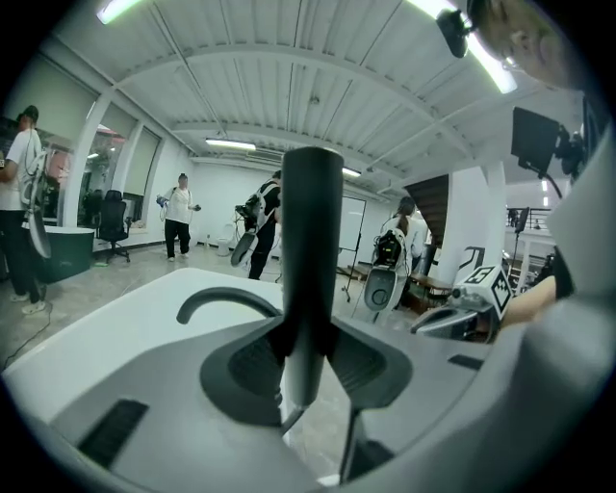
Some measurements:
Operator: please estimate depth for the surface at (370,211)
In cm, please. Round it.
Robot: 416 centimeters
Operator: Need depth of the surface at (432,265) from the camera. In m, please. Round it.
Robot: 2.60 meters
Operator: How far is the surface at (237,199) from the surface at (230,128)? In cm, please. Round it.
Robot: 186 centimeters
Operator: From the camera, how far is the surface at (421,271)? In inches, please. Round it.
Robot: 118 inches
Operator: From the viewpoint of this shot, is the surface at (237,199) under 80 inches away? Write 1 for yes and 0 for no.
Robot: 0
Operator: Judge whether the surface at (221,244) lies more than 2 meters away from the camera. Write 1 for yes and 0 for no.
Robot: 1
